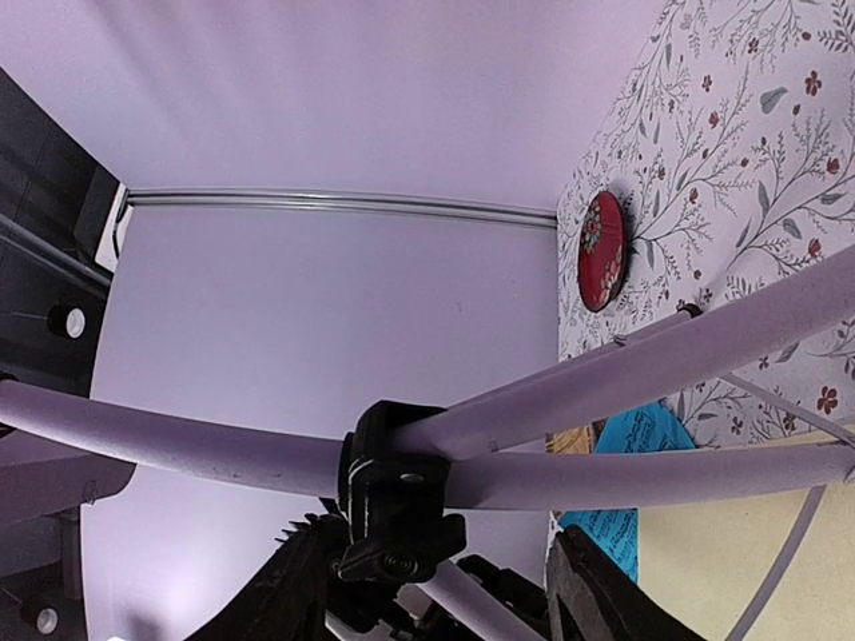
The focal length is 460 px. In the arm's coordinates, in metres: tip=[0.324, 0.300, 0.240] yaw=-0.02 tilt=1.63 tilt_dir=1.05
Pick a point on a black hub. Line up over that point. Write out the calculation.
Black hub: at (394, 501)
Going straight down, the gripper lands: right of the image
Gap right in the image ≈ 0.005 m, ignoring height (the point only appears left of the landing spot because of the viewpoint)
Gap up in the image ≈ 0.017 m
Image right, in the arm's axes = (cos(yaw), sin(yaw)) = (cos(-0.02), sin(-0.02)) = (1.000, -0.020)
Image up, in the arm's axes = (-sin(yaw), cos(yaw)) = (0.020, 1.000)
Move = gap right × image right + gap up × image up = 0.005 × (1.000, -0.020) + 0.017 × (0.020, 1.000) = (0.005, 0.017) m
New position = tip + move = (0.324, 0.300) + (0.005, 0.017) = (0.329, 0.317) m
Distance to move = √(0.005² + 0.017²) = 0.018 m
Lined up to begin with (within 0.02 m)? 0.018 < 0.02, so yes
